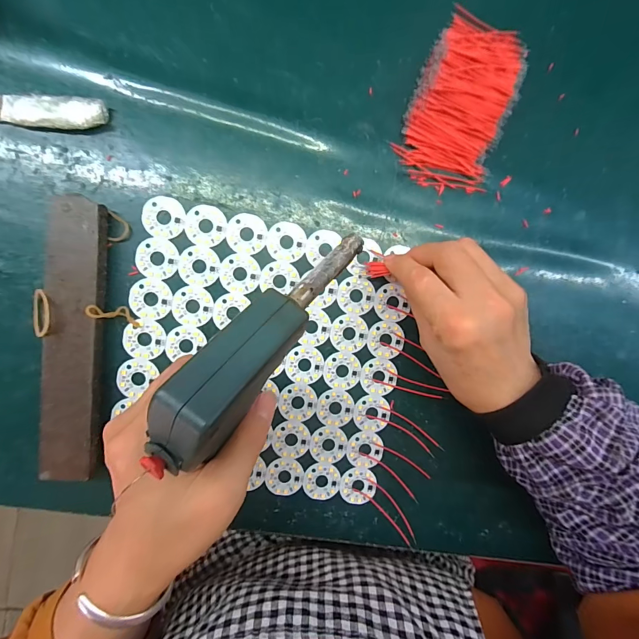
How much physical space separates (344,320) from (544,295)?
0.569 feet

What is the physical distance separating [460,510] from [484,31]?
1.287ft

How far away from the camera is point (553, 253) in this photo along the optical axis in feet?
1.014

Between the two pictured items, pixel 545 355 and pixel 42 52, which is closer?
pixel 42 52

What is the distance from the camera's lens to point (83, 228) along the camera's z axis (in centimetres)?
25.4

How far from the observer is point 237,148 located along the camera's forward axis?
274 mm

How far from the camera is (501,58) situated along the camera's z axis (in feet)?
0.917

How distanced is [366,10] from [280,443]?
342 millimetres

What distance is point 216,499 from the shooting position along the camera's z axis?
0.606 feet

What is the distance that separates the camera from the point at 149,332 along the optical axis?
0.908 feet

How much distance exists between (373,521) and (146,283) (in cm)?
26.6

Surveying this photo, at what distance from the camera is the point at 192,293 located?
279 mm

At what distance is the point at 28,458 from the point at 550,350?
426 millimetres

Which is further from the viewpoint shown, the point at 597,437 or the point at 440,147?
the point at 440,147

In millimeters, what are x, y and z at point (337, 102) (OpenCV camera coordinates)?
(14, -167, 281)

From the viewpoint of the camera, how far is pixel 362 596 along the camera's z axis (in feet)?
0.777

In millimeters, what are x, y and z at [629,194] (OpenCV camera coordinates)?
(265, -106, 311)

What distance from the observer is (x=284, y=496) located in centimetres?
29.8

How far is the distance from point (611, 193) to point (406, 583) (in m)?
0.354

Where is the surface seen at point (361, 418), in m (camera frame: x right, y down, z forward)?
(0.034, 0.081, 0.299)
